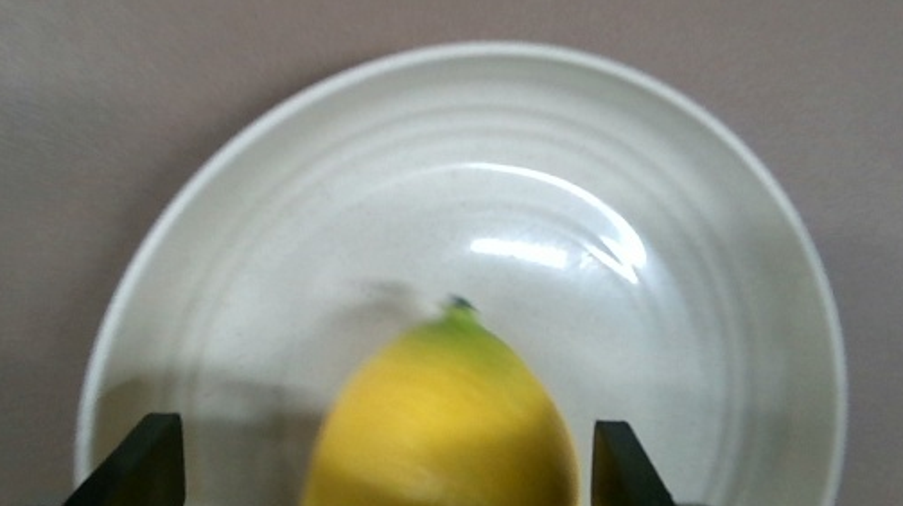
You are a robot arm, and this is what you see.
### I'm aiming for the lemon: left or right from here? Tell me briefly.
Going by the photo, right.

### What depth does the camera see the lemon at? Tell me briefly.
Close to 13.4 cm.

